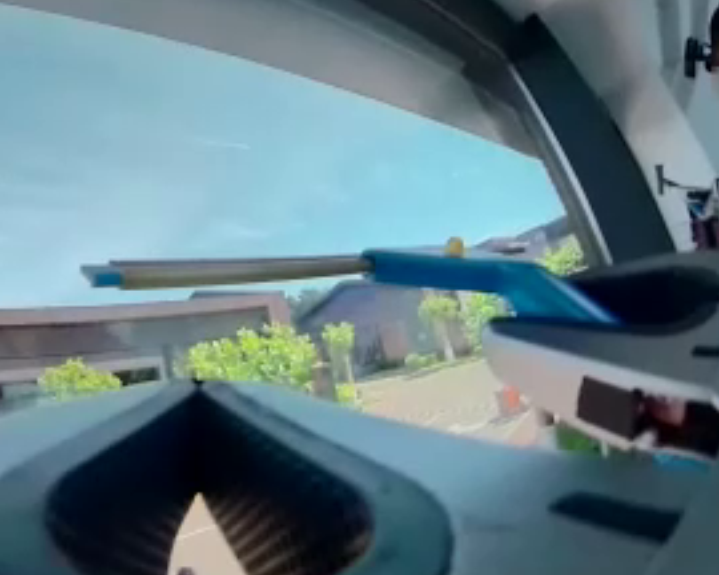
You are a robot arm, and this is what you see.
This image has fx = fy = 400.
depth of point [126, 429]
Measure in meters. Just the number. 0.076
For the squeegee blade at [233, 272] and point [115, 443], whose distance to the camera is larger? squeegee blade at [233, 272]
Point [129, 19] — depth (meters)? Just the number. 0.347
depth from camera for point [435, 264]
Measure in meters. Just the number. 0.196
How far would I have to move to get from the squeegee blade at [233, 272] to point [243, 400] in a straight line (meters)? Just the number. 0.054
Which is the more faraway one, point [478, 57] or point [243, 400]? point [478, 57]
